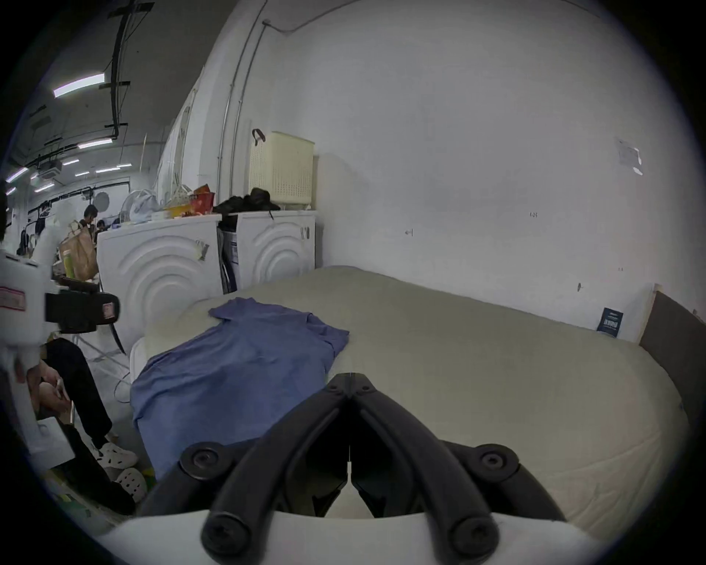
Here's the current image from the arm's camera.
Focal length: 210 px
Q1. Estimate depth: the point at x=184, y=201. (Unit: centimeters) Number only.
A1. 80.6

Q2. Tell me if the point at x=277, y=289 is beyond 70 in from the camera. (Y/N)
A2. N

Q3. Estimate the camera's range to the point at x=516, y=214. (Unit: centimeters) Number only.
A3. 75.3

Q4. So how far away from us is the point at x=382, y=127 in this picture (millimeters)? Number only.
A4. 1006

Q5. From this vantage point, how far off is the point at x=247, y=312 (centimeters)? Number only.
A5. 63.9

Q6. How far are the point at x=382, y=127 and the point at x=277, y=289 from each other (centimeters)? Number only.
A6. 108.2

